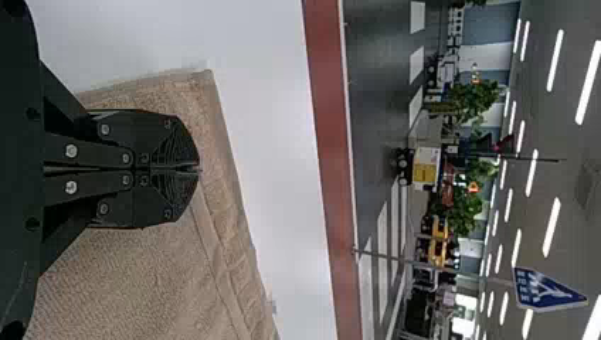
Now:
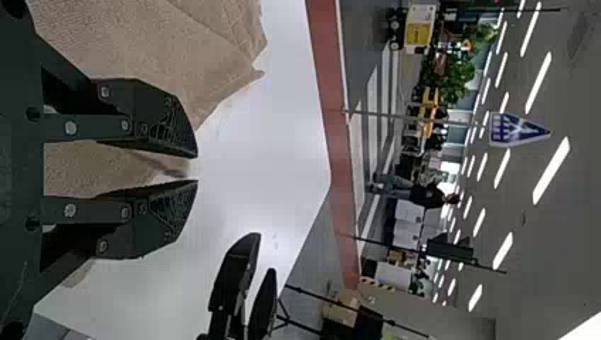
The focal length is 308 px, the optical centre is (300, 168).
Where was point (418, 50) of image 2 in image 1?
[426, 187]
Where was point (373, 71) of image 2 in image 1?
[383, 207]
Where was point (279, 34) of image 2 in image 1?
[296, 310]
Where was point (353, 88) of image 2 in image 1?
[363, 224]
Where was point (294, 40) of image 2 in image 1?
[312, 302]
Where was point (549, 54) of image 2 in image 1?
[557, 199]
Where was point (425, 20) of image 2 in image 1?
[432, 161]
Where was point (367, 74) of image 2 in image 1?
[377, 210]
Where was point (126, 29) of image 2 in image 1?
out of view
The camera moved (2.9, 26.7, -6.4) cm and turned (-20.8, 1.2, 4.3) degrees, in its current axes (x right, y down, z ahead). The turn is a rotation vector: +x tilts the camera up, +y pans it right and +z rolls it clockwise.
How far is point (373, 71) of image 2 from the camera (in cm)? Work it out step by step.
Match in image 1: (383, 207)
Lens distortion: small
With the camera's turn undone = (383, 207) rotated by (20.8, -1.2, -4.3) degrees = (376, 87)
Shift in y = 87 - 71 = 16 px
Pixels from centre = 87 - 168 = -81 px
Depth = (focal length * move down - pixels from centre * move ahead) / shift = (308 * 26.7 - (-81) * (-6.4)) / 16 = (8223.6 - 518.4) / 16 = 7705.2 / 16 = 481.6 cm
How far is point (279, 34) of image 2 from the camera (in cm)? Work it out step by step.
Match in image 1: (296, 310)
Lens distortion: small
With the camera's turn undone = (296, 310) rotated by (20.8, -1.2, -4.3) degrees = (296, 190)
Shift in y = 190 - 34 = 156 px
Pixels from centre = 190 - 168 = 22 px
Depth = (focal length * move down - pixels from centre * move ahead) / shift = (308 * 26.7 - 22 * (-6.4)) / 156 = (8223.6 - (-140.8)) / 156 = 8364.4 / 156 = 53.6 cm
